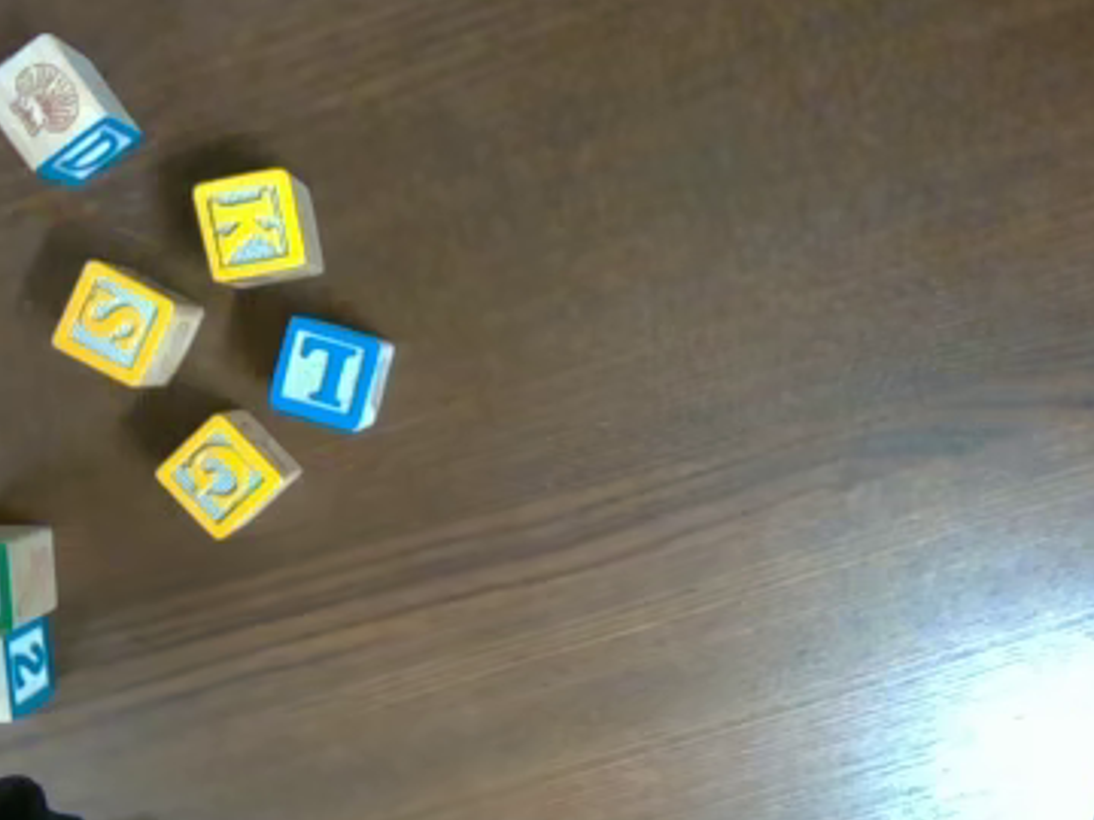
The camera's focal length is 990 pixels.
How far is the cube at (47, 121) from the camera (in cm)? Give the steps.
Real size ≈ 3.4 cm
Edge pixels: (16, 145), (104, 79)
Size in pixels = √((104 - 16)² + (145 - 79)²) = 110 px
Depth = focal length · real size / size in pixels = 990 · 3.4 / 110 = 30.6 cm
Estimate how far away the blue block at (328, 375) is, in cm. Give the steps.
Real size ≈ 3.3 cm
Edge pixels: (281, 362), (380, 390)
Size in pixels = √((380 - 281)² + (390 - 362)²) = 103 px
Depth = focal length · real size / size in pixels = 990 · 3.3 / 103 = 31.7 cm
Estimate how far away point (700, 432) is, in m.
0.348
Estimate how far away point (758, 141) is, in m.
0.336
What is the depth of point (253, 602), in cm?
35.3
